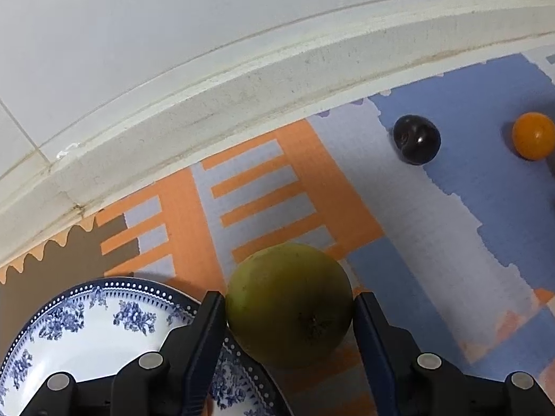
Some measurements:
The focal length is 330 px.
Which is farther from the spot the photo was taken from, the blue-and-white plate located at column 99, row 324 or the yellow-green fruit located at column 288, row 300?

The blue-and-white plate is further.

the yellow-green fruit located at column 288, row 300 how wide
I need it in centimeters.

Best guess: 4.6 cm.

